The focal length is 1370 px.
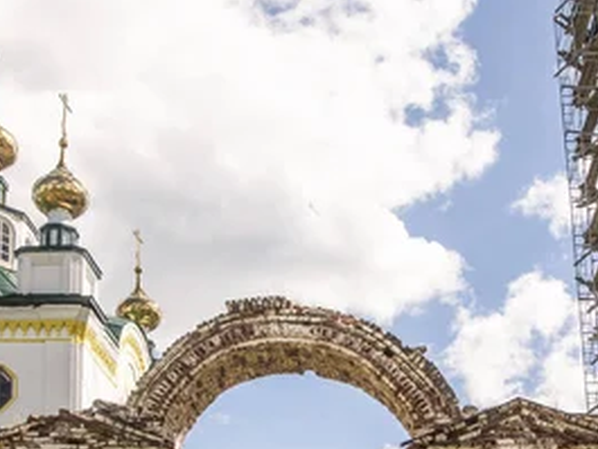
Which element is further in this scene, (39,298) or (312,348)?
(39,298)

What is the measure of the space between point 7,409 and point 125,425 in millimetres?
9224

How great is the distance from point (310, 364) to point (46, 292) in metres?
9.86

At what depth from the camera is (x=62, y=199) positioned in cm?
2833

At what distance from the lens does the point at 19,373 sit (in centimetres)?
2536

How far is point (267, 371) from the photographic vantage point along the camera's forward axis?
17693 mm

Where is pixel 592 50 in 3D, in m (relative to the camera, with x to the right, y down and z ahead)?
(5.76, -3.41, 27.04)

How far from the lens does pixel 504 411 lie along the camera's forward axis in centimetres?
1631

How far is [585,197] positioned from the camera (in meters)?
26.7

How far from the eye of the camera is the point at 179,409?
17014 mm

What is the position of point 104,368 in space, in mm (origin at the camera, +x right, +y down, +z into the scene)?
(-3925, 2925, 27789)

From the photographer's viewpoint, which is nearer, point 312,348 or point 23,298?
point 312,348

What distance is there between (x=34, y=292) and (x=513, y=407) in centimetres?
1239

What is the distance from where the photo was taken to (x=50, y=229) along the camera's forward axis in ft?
87.5

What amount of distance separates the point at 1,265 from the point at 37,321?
4523 mm

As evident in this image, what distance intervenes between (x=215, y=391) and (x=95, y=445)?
1900 mm

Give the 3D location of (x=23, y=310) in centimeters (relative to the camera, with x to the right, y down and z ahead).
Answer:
(-511, 160, 2562)

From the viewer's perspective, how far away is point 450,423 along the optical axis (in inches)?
641

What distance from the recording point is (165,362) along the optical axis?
16941 millimetres

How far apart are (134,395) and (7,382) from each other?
9.20 meters
